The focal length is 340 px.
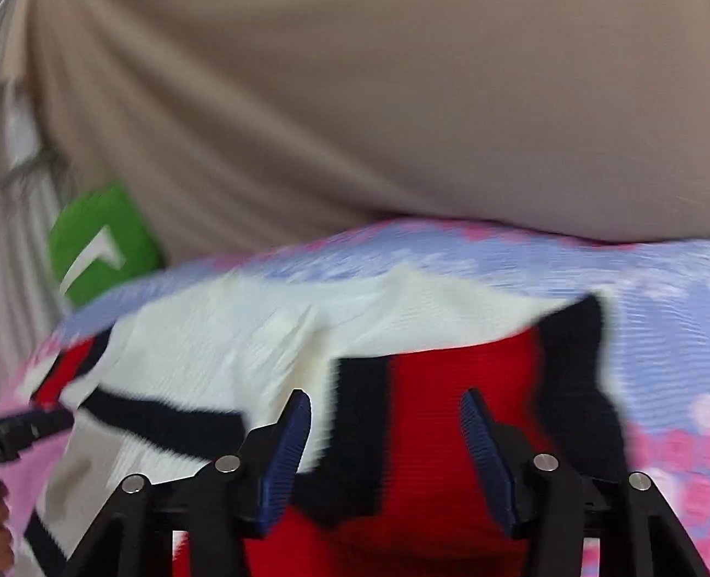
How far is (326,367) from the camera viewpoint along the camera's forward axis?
23.2 centimetres

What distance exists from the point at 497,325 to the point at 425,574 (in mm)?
159

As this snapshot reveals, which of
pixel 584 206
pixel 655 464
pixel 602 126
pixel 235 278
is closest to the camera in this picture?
pixel 655 464

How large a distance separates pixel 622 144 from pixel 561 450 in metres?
0.25

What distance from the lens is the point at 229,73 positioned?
0.987 feet

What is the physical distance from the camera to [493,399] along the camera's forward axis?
170mm

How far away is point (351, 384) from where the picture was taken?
0.21 m

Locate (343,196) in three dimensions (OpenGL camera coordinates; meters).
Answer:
(-0.015, 0.110, -0.397)

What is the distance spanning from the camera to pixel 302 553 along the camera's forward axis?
12.9 centimetres

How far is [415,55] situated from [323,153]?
14.8cm

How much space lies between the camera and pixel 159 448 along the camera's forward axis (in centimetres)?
20.9

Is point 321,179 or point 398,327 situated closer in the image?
point 398,327

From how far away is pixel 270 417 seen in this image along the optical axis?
0.21 metres

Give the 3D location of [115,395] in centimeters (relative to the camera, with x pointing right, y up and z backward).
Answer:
(-25.2, -10.2, -27.6)

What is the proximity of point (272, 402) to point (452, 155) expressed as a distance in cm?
25.7

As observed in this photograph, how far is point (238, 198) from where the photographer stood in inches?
18.62

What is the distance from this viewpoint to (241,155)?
15.73 inches

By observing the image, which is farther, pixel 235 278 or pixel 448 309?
pixel 235 278

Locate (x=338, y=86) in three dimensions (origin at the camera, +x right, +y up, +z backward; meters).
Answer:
(-0.019, 0.190, -0.280)

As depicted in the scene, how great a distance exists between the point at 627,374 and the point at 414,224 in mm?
250

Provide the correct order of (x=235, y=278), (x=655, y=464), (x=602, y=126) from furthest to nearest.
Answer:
(x=235, y=278), (x=602, y=126), (x=655, y=464)

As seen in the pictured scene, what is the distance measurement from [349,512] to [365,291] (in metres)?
0.17
